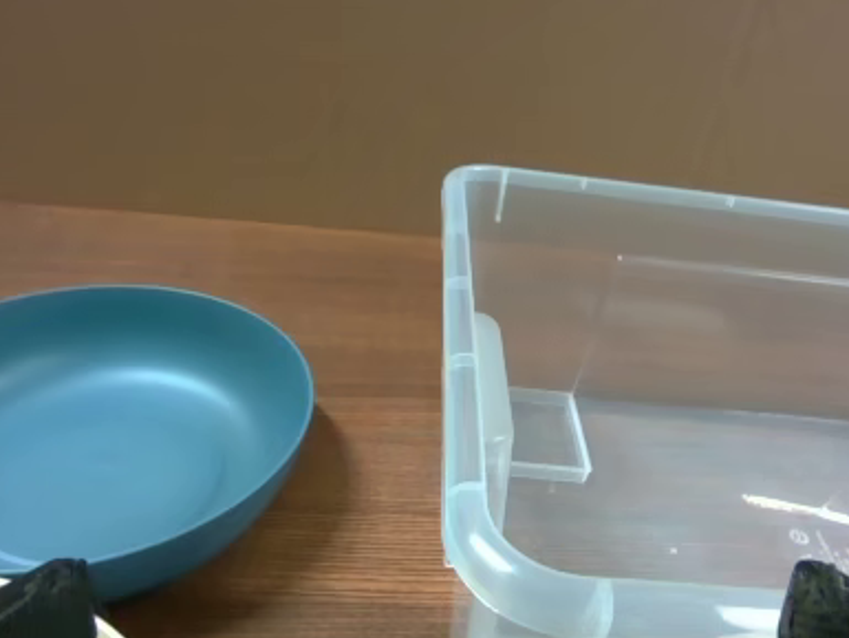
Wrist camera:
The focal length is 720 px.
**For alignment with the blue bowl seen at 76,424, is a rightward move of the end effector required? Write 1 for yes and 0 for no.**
0

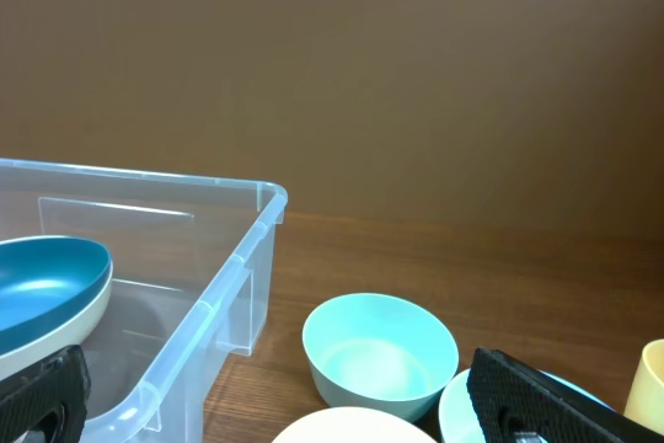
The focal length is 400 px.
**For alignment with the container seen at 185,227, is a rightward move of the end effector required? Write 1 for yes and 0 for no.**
0

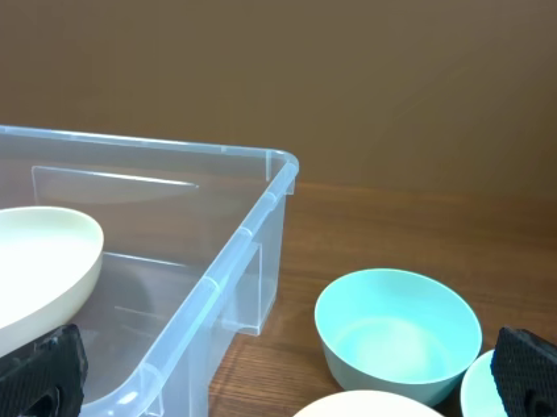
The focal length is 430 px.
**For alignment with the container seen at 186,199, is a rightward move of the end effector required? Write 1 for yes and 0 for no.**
0

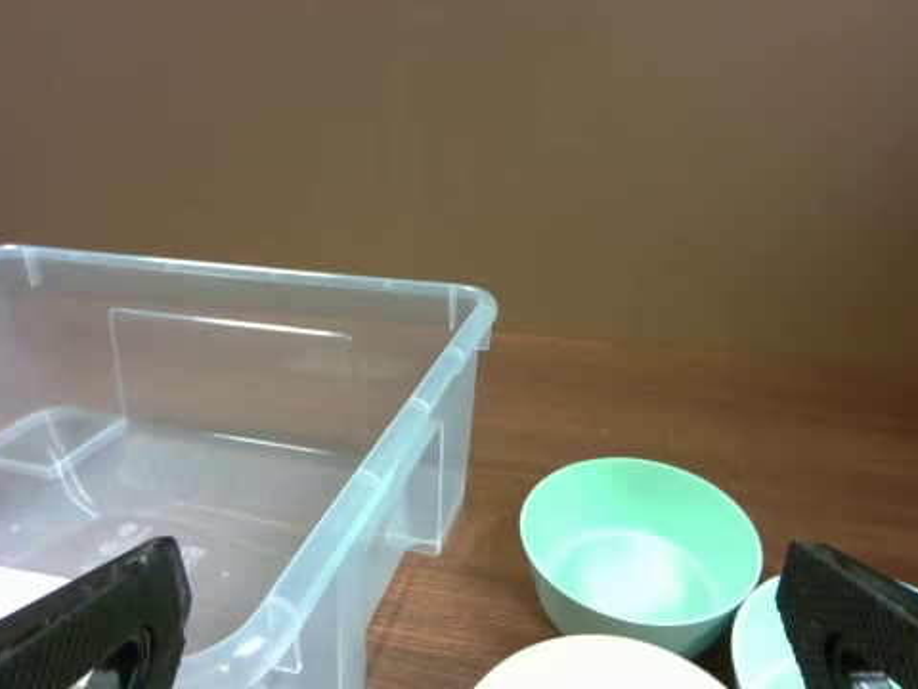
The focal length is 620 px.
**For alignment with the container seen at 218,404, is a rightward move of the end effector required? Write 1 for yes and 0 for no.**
0

